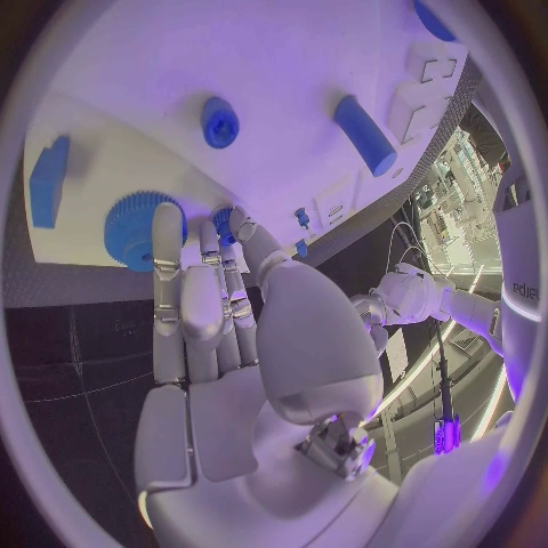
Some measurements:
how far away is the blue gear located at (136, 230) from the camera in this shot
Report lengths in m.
Roughly 0.072 meters.
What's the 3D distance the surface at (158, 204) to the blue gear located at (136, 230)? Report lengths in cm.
Roughly 1.9 centimeters.
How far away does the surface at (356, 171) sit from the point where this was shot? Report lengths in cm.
Roughly 14.8 centimeters.
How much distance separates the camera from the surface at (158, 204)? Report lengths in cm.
Roughly 7.4 centimeters.
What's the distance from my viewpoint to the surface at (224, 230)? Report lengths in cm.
Roughly 11.9 centimeters.
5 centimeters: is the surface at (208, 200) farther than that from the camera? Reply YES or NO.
YES.
